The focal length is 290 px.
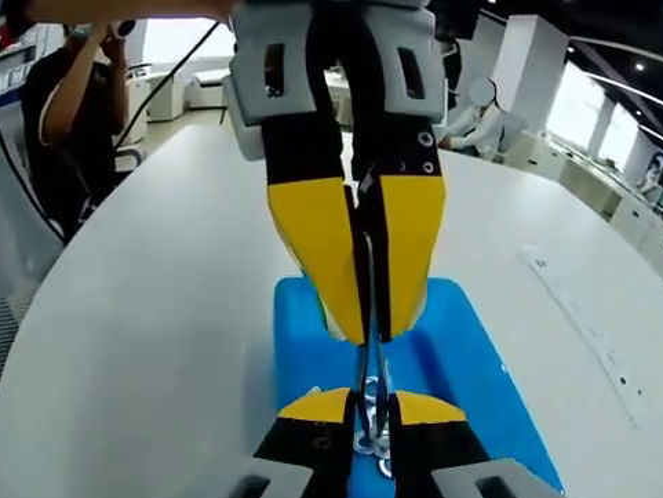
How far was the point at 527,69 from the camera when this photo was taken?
273.3cm

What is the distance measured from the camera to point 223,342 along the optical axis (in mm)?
186

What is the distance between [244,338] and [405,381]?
0.115 metres

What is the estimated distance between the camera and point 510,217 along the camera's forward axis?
17.08 inches

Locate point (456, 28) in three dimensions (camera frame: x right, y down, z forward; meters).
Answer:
(0.675, -1.330, 1.245)

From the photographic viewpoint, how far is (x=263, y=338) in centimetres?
19.5

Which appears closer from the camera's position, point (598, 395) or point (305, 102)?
point (305, 102)

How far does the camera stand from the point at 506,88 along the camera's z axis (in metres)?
3.097

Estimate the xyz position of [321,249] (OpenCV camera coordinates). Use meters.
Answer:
(-0.003, 0.000, 0.078)

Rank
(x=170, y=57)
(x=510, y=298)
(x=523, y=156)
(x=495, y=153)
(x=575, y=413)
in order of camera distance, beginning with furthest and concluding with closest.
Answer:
(x=170, y=57) > (x=523, y=156) > (x=495, y=153) > (x=510, y=298) > (x=575, y=413)

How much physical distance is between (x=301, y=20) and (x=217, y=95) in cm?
467.2

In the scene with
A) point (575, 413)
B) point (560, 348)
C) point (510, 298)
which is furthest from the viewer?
point (510, 298)

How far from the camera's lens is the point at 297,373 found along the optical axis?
175 millimetres

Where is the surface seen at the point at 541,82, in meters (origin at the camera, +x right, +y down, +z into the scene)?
(2.816, -2.439, 2.817)

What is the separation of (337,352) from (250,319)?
0.225 ft

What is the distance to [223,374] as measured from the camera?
0.548ft

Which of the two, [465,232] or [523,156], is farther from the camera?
[523,156]

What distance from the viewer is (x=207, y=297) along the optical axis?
21.7 cm

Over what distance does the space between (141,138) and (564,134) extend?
244.99 inches

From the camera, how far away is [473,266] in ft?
0.979

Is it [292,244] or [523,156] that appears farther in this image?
[523,156]

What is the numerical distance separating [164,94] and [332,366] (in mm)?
4296

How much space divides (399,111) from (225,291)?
0.633 feet
